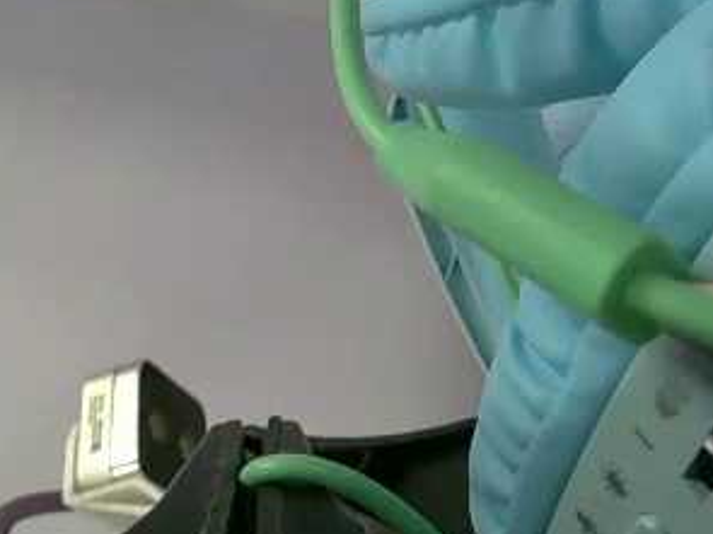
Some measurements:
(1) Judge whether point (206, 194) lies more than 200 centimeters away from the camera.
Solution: no
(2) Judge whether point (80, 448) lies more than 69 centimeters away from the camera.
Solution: no
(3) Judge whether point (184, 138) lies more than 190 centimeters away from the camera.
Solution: no
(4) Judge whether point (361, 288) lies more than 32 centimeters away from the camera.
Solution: yes
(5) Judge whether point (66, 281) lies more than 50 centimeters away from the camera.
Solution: yes
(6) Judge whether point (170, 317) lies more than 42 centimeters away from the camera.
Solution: yes
